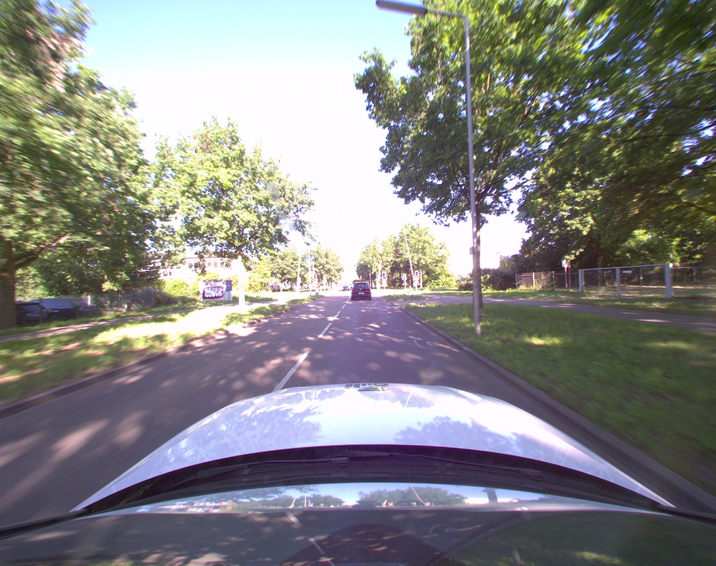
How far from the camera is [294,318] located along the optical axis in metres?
12.8

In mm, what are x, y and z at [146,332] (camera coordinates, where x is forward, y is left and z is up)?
(9003, 7285, -1700)

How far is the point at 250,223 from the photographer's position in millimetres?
15168

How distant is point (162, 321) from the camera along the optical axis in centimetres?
1196

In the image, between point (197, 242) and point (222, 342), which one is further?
point (197, 242)

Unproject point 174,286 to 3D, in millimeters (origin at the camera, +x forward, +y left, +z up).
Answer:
(43031, 30207, -851)

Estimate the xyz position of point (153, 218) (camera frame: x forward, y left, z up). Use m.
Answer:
(15.79, 12.33, 3.67)

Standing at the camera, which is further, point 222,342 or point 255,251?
point 255,251

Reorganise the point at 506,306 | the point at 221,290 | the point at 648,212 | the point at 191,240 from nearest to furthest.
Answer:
1. the point at 506,306
2. the point at 648,212
3. the point at 191,240
4. the point at 221,290

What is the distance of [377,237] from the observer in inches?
2166

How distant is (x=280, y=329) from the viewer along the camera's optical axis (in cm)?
965

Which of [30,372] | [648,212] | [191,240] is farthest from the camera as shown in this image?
[191,240]

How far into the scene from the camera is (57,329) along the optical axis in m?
10.9

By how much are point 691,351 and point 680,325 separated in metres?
3.14

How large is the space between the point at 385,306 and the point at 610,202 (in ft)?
39.6

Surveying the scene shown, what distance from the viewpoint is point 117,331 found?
335 inches

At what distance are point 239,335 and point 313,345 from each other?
3.67m

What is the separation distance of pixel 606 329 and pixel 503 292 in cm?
1856

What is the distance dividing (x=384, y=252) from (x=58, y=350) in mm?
48697

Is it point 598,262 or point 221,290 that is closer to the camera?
point 598,262

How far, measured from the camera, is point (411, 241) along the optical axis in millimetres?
60357

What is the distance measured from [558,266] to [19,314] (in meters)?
41.4

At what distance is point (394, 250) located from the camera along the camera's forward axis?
56.8 metres
